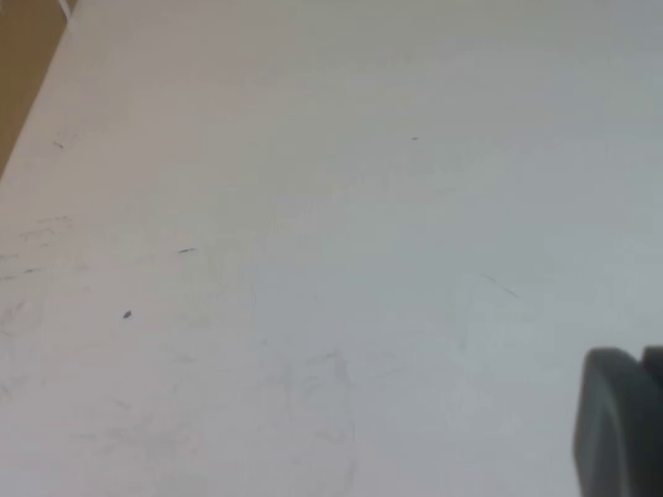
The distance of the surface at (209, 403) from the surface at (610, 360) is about 0.21 meters.
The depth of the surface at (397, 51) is 0.50 meters.
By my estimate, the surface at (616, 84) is 0.43 meters from the camera.
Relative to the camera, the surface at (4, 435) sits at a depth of 0.30 meters.
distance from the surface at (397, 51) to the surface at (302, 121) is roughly 0.10 meters
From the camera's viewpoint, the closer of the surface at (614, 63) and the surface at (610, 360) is the surface at (610, 360).
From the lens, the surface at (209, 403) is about 0.29 meters away.
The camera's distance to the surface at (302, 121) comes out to 0.45 meters.
